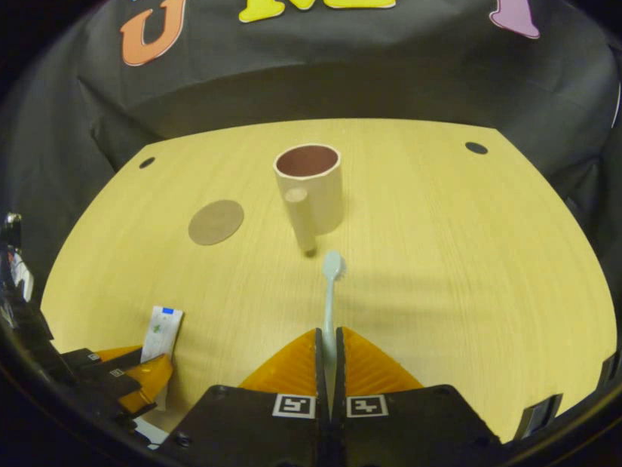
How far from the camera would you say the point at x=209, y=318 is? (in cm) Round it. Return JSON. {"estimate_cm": 24}
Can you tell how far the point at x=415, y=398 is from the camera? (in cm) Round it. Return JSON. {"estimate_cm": 6}
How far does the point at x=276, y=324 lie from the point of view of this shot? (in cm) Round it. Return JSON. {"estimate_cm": 23}
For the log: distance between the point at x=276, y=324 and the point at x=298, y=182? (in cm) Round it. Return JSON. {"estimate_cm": 16}
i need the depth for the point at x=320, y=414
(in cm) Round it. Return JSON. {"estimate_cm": 6}
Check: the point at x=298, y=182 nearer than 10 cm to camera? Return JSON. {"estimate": false}
